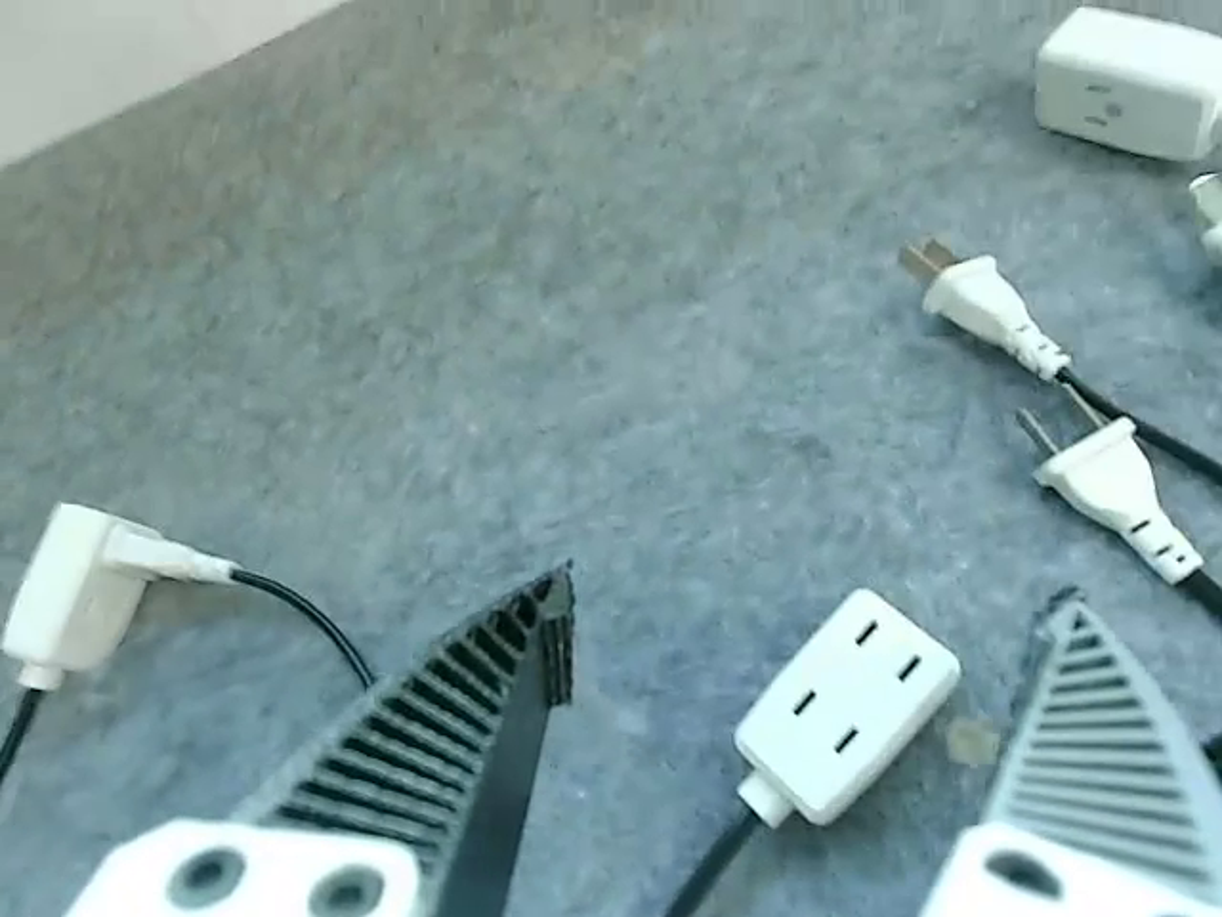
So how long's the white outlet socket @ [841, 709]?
57 mm
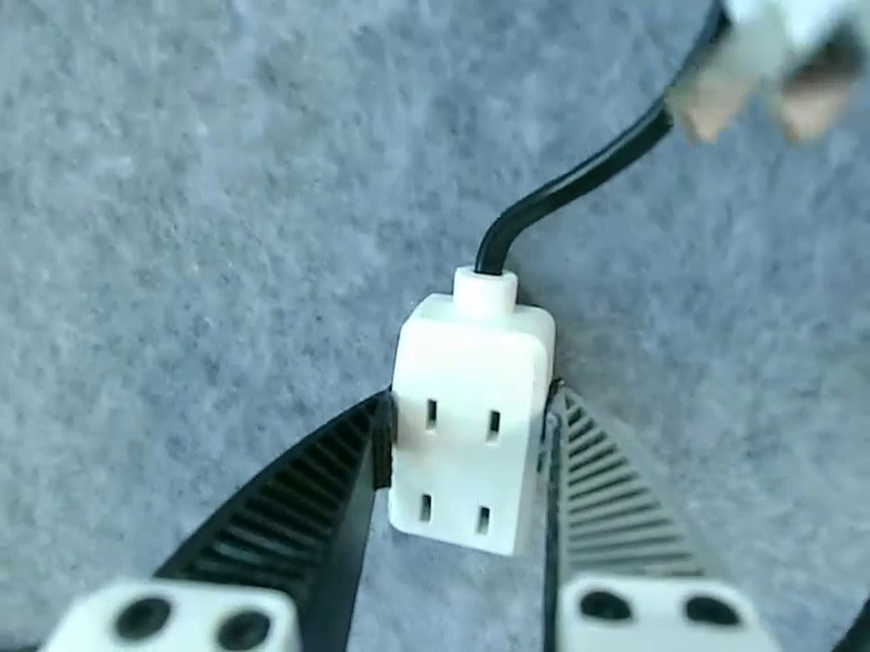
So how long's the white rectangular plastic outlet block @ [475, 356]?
57 mm
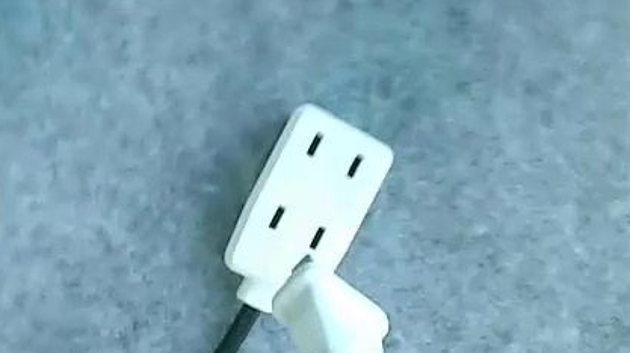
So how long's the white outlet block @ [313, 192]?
55 mm
